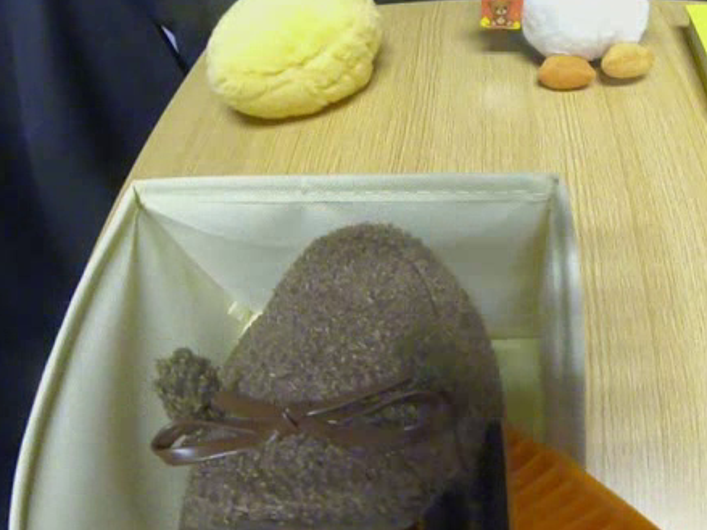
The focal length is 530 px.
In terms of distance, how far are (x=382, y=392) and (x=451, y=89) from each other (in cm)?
40.0

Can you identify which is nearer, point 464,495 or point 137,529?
point 464,495

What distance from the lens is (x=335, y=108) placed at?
18.92 inches

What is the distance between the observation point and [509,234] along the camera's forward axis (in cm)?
20.4

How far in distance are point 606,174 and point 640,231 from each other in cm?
6.3

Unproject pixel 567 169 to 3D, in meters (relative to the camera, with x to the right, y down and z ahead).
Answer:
(0.164, -0.084, 0.377)

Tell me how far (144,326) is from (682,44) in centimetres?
54.5

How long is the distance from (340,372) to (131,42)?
2.814 feet

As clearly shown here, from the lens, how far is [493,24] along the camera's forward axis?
1.387 ft

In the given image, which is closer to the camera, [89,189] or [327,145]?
[327,145]

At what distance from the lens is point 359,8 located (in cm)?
41.6

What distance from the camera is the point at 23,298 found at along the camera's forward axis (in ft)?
2.58

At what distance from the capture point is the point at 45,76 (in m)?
0.67

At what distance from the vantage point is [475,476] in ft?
0.38

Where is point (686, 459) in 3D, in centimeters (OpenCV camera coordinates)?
(18.6, 14.0, 24.8)

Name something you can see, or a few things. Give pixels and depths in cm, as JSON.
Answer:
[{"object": "open cream storage box", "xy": [102, 488], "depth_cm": 21.4}, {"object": "round yellow plush", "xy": [295, 45], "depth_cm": 40.2}, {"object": "brown fuzzy shoe", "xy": [343, 343], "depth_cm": 14.8}]

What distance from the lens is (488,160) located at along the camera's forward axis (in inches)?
15.87

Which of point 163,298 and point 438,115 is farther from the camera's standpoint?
point 438,115
